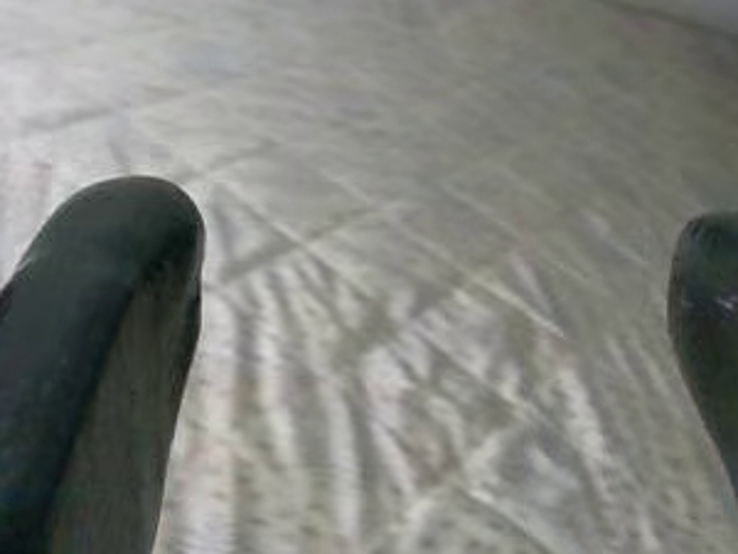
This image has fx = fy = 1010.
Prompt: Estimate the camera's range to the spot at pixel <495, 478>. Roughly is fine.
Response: 0.62 m

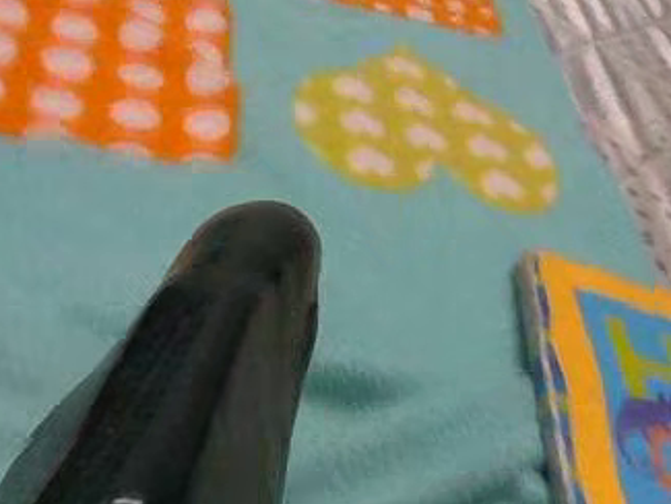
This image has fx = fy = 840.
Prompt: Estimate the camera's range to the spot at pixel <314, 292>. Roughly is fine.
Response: 0.10 m

